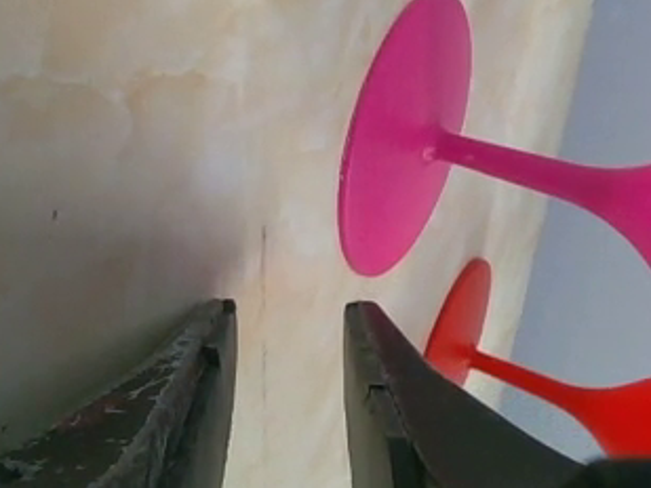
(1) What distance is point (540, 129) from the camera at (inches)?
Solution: Around 13.9 inches.
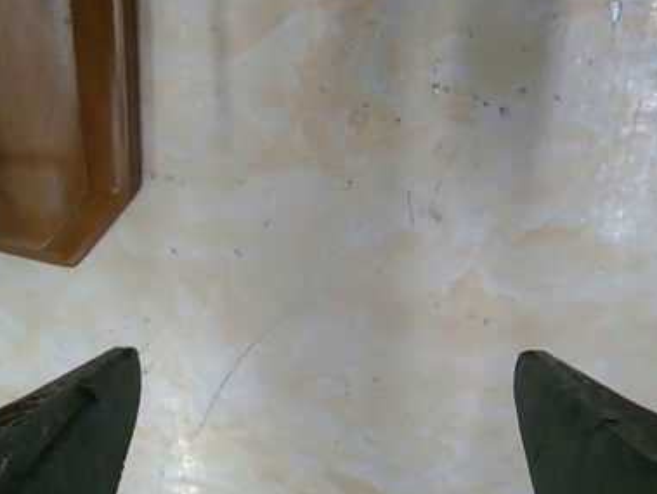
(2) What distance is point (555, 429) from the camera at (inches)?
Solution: Around 4.8 inches.
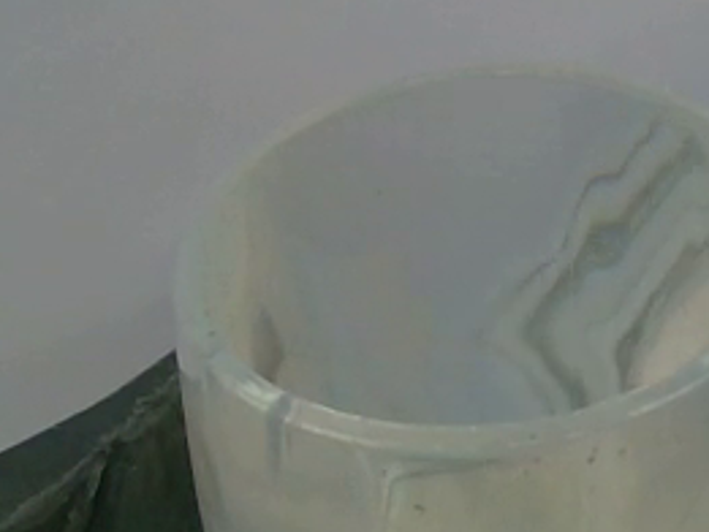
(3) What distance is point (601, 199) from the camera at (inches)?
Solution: Around 5.6 inches.
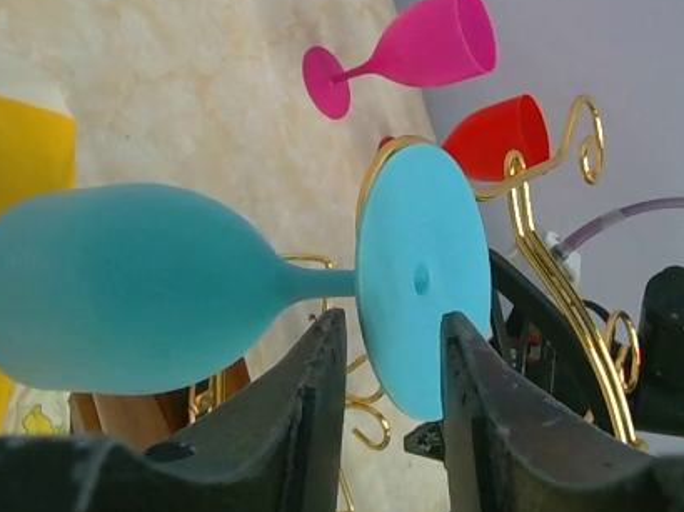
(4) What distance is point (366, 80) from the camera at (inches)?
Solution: Around 28.1 inches.
